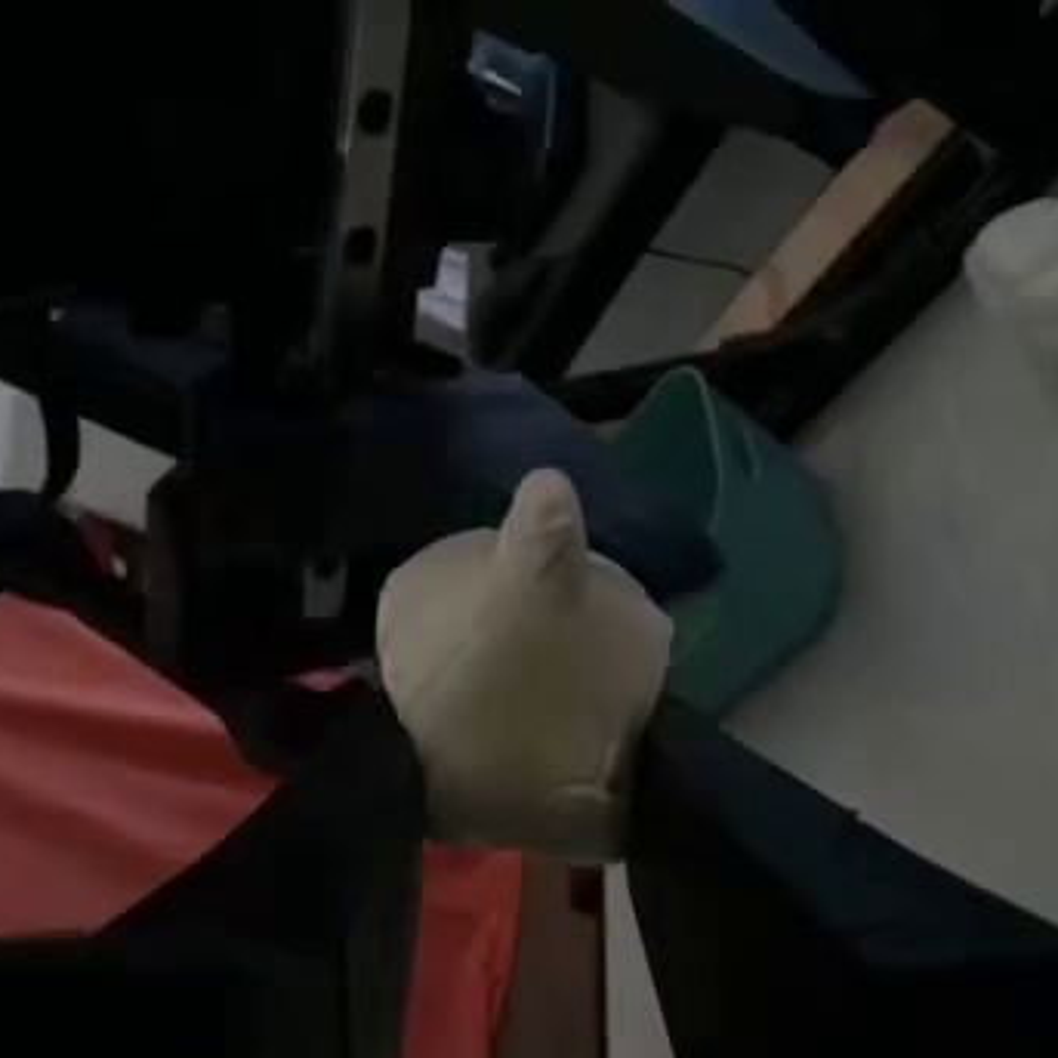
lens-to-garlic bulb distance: 3.9 in
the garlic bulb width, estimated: 1.2 in
